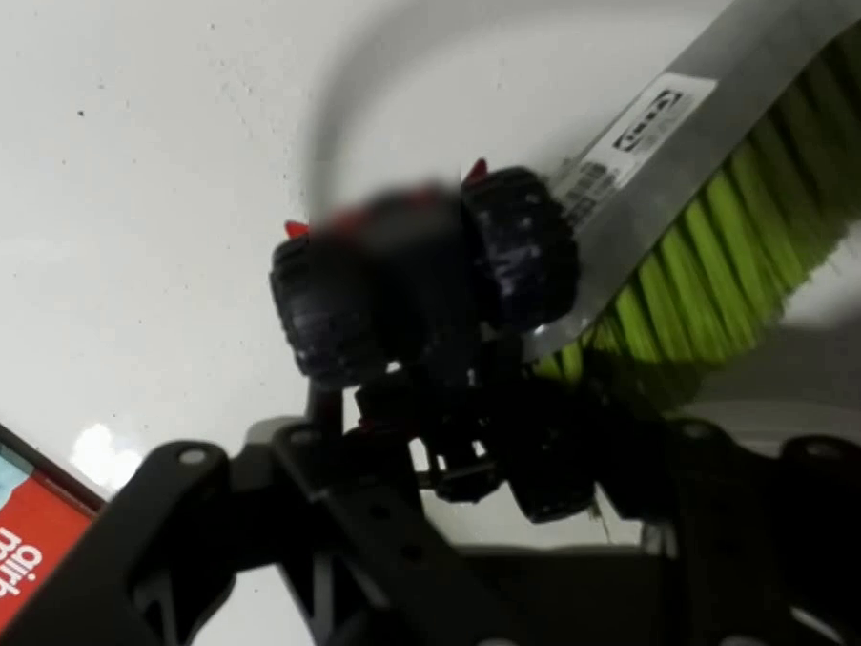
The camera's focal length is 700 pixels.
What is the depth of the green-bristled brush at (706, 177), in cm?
16.2
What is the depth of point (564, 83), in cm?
18.9
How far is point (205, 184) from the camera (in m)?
0.196
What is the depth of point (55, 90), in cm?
18.4
